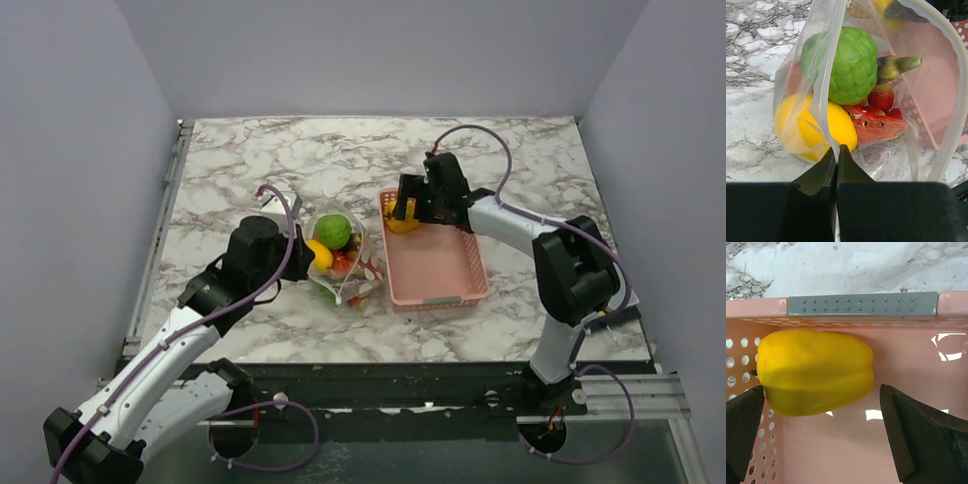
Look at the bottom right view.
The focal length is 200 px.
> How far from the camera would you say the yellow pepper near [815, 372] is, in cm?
About 14 centimeters.
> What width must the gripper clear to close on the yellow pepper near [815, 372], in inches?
Close to 3 inches.
